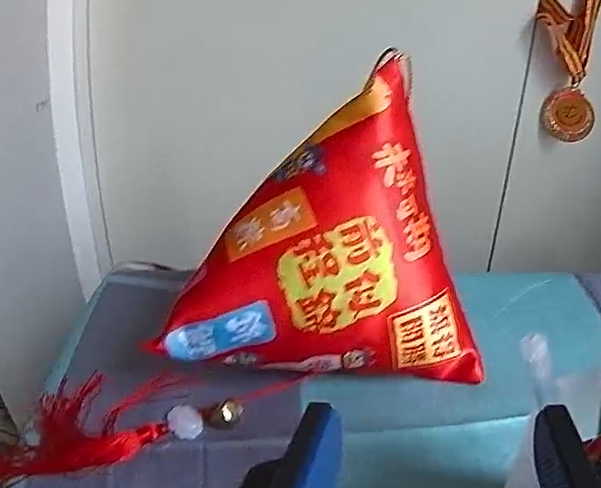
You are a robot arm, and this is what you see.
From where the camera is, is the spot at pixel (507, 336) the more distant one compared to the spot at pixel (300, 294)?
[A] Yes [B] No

A

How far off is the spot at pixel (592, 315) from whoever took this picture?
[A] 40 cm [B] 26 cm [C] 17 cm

A

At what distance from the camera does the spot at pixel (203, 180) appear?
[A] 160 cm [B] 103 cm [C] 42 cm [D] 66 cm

D

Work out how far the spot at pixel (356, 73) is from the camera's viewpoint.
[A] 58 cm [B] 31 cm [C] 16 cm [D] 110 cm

A

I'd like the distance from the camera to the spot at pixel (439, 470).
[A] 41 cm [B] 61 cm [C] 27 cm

C

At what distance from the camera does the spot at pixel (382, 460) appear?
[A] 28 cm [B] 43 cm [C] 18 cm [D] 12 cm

A

